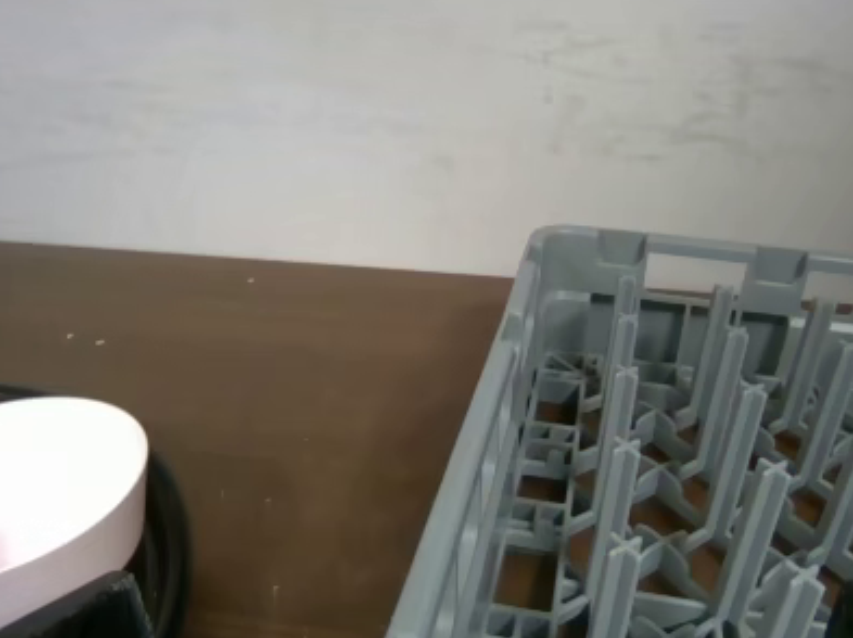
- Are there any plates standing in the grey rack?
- No, none are visible.
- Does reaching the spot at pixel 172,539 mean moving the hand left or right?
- left
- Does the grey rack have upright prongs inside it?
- Yes, it does.
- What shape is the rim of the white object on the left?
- The rim of the white object is round.
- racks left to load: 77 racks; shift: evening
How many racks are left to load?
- There are 77 racks left to load.
